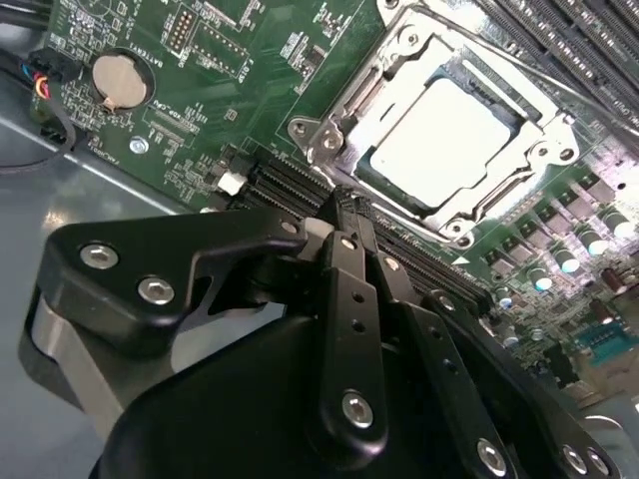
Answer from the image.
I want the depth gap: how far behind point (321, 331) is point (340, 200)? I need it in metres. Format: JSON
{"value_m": 0.068}
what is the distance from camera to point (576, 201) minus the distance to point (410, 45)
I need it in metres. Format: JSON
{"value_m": 0.032}
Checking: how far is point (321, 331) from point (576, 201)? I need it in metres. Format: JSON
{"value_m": 0.143}
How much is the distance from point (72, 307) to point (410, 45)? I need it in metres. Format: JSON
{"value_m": 0.127}
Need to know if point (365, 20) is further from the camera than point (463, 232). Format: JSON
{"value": false}
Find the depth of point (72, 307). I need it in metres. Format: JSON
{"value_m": 0.067}
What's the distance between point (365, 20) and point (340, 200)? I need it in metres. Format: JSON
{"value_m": 0.063}
